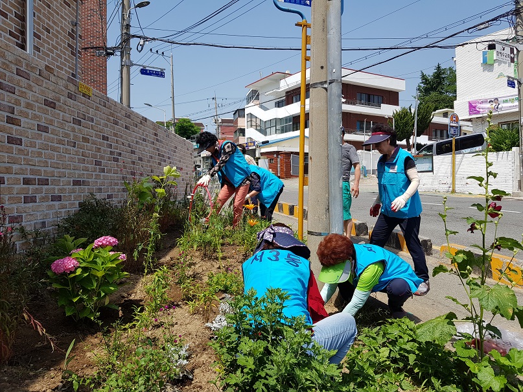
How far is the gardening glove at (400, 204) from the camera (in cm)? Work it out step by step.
Endpoints: (391, 210), (405, 196)
Real size ≈ 17.3 cm
Size in the image = √((405 - 391)² + (210 - 196)²) = 20 px
Focal length ≈ 390 px
Depth = focal length × real size / size in the image = 390 × 17.3 / 20 = 337.4 cm
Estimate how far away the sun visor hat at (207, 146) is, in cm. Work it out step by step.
Endpoints: (197, 150), (215, 141)
Real size ≈ 24.7 cm
Size in the image = √((215 - 197)² + (150 - 141)²) = 20 px
Depth = focal length × real size / size in the image = 390 × 24.7 / 20 = 481.6 cm
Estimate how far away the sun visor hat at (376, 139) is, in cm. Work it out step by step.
Endpoints: (364, 142), (390, 137)
Real size ≈ 24.0 cm
Size in the image = √((390 - 364)² + (142 - 137)²) = 26 px
Depth = focal length × real size / size in the image = 390 × 24.0 / 26 = 360.0 cm
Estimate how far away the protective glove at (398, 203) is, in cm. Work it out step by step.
Endpoints: (391, 210), (405, 197)
Real size ≈ 16.7 cm
Size in the image = √((405 - 391)² + (210 - 197)²) = 19 px
Depth = focal length × real size / size in the image = 390 × 16.7 / 19 = 342.8 cm
